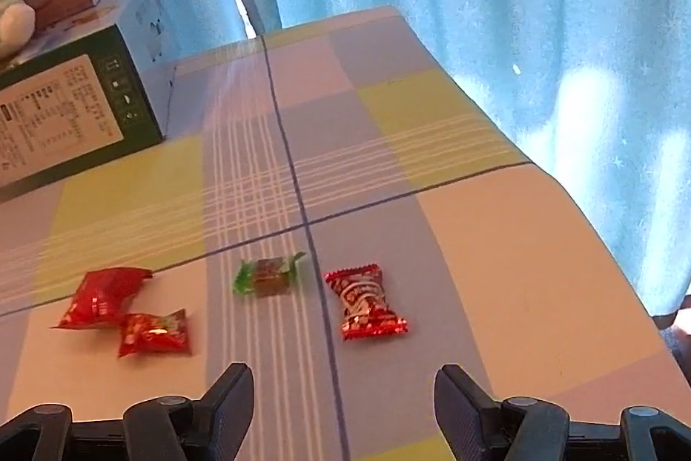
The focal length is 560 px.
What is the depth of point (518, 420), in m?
0.09
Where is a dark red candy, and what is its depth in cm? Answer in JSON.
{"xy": [365, 303], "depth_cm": 29.9}
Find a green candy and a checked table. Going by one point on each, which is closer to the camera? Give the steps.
Green candy: pixel (270, 277), depth ≈ 33.8 cm
Checked table: pixel (419, 117), depth ≈ 45.3 cm
Comparison: 33.8 < 45.3
Closer to the camera: green candy
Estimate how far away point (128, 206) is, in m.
0.44
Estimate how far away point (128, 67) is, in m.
0.46
